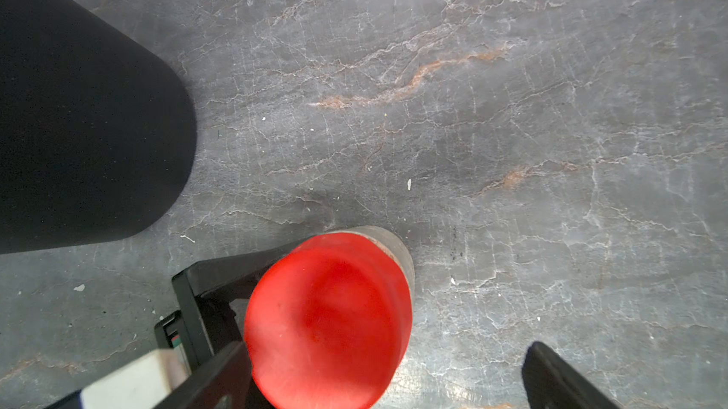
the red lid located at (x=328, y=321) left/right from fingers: 0.9 in to the left.
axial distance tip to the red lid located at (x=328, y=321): 0.6 in.
